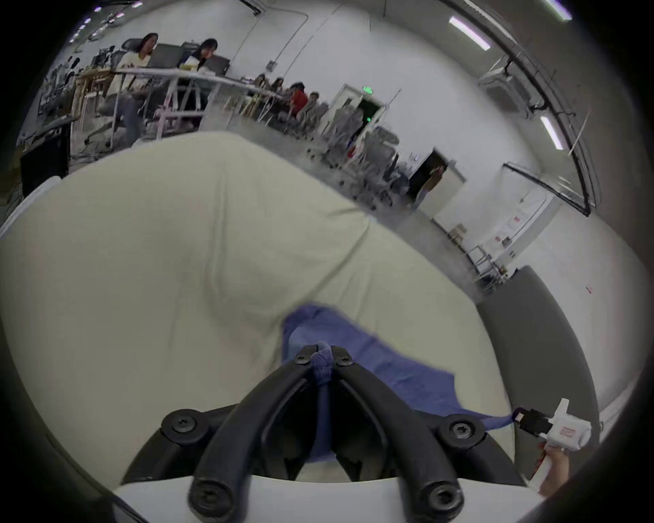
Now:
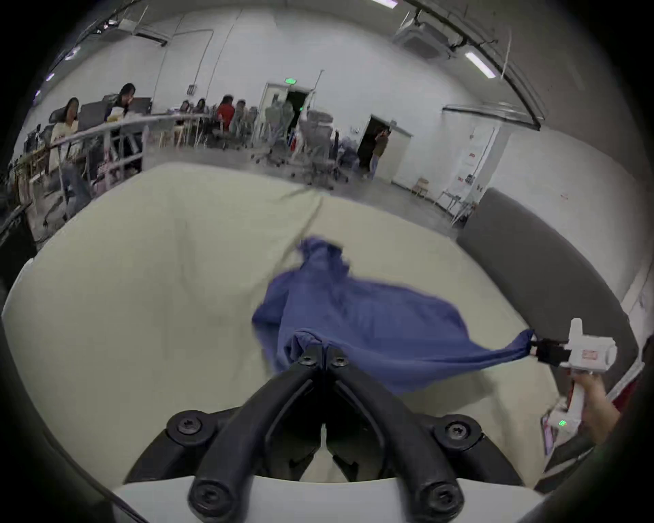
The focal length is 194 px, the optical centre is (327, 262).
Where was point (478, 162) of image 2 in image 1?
[520, 227]
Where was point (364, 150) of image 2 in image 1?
[417, 180]
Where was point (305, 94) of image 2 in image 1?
[377, 107]
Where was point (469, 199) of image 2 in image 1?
[500, 261]
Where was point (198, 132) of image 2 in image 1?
[265, 109]
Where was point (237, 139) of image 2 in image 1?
[300, 128]
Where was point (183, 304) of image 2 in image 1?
[199, 306]
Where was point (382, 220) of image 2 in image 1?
[418, 265]
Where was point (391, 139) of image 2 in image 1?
[445, 177]
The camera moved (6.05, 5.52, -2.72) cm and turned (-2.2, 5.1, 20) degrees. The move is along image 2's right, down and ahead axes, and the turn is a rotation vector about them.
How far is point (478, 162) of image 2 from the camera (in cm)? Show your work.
Same point in image 1: (520, 227)
Lens distortion: too large to triangulate
Depth by eye ≈ 496.9 cm
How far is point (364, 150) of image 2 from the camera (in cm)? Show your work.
Same point in image 1: (417, 180)
Lens distortion: too large to triangulate
Depth by eye ≈ 580.0 cm
